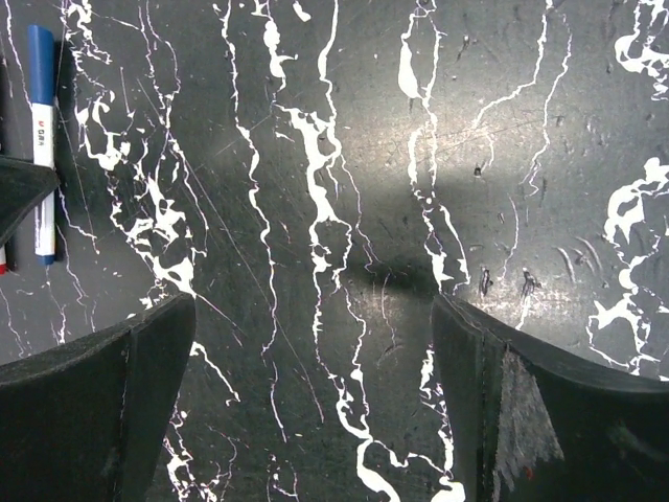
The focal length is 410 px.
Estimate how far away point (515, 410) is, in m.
0.084
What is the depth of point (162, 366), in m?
0.116
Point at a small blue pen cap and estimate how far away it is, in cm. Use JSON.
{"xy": [40, 39], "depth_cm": 23.0}
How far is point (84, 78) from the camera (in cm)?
24.2
